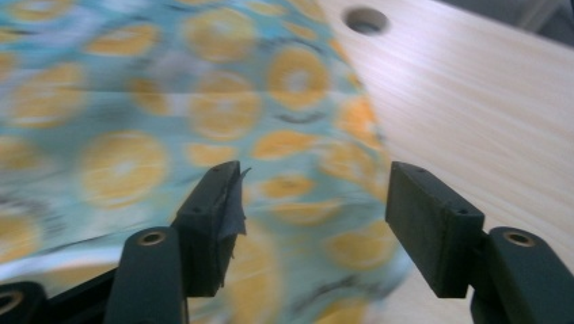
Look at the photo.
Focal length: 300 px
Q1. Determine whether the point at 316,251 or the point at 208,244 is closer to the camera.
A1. the point at 208,244

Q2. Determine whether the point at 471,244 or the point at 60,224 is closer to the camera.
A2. the point at 471,244

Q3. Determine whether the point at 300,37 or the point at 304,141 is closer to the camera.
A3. the point at 304,141

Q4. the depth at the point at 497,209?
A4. about 215 mm

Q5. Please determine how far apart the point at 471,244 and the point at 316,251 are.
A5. about 133 mm

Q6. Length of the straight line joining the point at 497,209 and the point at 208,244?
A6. about 227 mm

